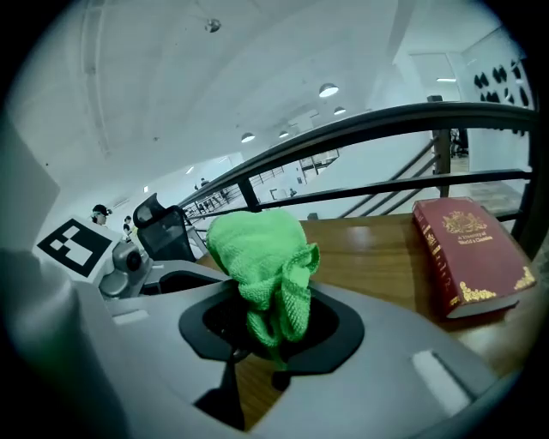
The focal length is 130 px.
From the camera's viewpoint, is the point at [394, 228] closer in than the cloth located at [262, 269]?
No
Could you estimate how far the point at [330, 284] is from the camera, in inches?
I'd estimate 8.6 in.
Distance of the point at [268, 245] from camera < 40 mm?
No
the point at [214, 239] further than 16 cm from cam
No
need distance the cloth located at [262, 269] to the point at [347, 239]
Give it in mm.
Just about 293 mm.
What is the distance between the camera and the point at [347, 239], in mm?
The point at [347, 239] sits about 299 mm away.
